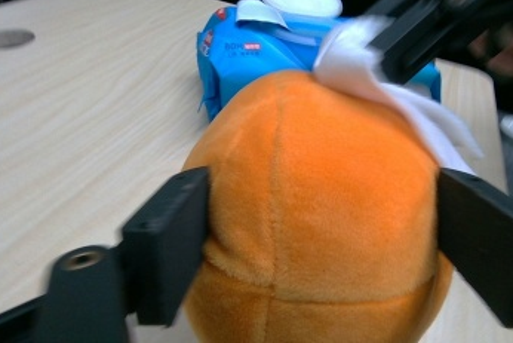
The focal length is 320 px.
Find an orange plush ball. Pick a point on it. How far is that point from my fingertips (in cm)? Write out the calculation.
Where the fingertips would meet: pixel (320, 186), depth ≈ 11.4 cm
Orange plush ball: pixel (325, 270), depth ≈ 8.0 cm
Ahead = object depth - fingertip depth = 8.0 - 11.4 = -3.4 cm
Right of the fingertips ≈ -0.2 cm
Down from the fingertips ≈ 1.9 cm
Total distance = √(ahead² + right² + down²) = √((-3.4)² + (-0.2)² + 1.9²) = 3.9 cm
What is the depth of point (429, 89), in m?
0.28
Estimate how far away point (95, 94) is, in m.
0.29
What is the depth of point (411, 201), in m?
0.09
